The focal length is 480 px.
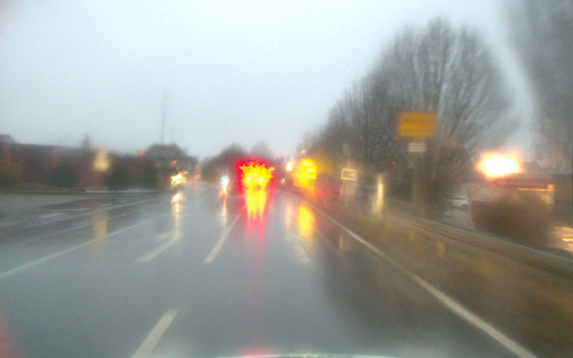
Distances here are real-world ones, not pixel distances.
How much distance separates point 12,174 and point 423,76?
2580cm

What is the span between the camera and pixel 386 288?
12756 mm

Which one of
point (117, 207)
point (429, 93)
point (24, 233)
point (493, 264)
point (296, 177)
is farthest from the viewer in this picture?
point (296, 177)

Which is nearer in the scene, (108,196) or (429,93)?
(429,93)

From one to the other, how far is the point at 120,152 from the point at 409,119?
1098 inches

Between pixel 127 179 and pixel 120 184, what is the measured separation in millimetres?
698

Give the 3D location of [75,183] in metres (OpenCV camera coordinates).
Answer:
(-14.36, 0.50, 32.18)

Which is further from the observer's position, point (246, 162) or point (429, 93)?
point (246, 162)

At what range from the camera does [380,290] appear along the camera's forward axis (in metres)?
12.8

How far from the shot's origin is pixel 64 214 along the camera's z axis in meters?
32.0

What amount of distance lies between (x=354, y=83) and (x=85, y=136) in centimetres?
1937

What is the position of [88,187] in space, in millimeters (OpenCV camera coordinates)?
(-14595, 798, 34679)

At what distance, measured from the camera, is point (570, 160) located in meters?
8.26

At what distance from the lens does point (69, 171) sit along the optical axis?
105 ft

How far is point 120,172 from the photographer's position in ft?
119

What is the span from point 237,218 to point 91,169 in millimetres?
11211

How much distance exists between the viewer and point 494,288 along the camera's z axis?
23.0ft

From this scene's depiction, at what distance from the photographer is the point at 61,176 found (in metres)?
31.7

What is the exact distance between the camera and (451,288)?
7040 mm

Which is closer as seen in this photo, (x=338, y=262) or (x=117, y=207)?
(x=338, y=262)

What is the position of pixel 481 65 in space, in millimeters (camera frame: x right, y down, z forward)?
(7295, -4025, 18453)

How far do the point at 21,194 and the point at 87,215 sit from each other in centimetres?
555

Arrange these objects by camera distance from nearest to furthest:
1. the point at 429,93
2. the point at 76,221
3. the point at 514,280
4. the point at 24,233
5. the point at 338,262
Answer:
the point at 514,280 < the point at 429,93 < the point at 338,262 < the point at 24,233 < the point at 76,221
